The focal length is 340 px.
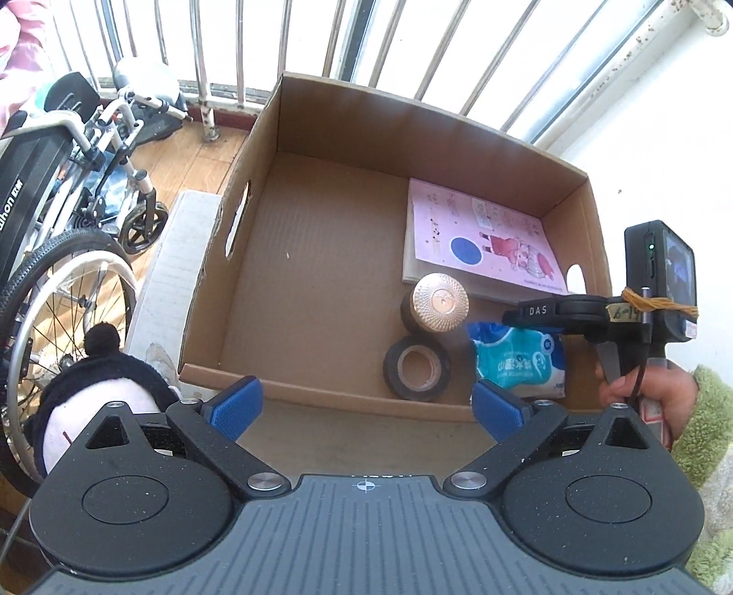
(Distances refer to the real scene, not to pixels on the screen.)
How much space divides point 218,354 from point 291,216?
0.158 metres

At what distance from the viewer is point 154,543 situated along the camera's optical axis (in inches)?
1.47

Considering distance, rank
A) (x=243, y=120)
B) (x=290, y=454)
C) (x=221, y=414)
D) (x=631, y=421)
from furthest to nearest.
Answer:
1. (x=243, y=120)
2. (x=290, y=454)
3. (x=221, y=414)
4. (x=631, y=421)

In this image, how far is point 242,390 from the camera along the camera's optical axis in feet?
0.391

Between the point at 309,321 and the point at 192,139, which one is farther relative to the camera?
the point at 192,139

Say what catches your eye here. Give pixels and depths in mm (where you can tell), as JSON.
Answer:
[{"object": "tape roll", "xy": [417, 369], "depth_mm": 324}, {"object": "jar", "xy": [440, 305], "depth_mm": 305}, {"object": "blue packet", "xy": [518, 362], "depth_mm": 300}, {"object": "booklet", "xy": [481, 229], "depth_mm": 362}, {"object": "box", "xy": [412, 124]}]

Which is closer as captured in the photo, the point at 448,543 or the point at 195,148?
the point at 448,543

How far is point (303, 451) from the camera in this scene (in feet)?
1.013

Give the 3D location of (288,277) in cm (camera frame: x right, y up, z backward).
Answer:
(-8.0, 2.8, -32.4)

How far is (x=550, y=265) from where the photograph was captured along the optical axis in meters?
0.365

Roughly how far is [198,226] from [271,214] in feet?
0.260

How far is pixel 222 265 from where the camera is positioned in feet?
0.801

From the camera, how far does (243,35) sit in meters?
0.614

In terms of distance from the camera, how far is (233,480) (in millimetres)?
60

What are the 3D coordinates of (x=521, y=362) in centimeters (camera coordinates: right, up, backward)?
(14.2, -5.3, -30.1)

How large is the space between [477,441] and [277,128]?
39.8 centimetres

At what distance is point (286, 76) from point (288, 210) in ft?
0.456

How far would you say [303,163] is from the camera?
0.358 metres
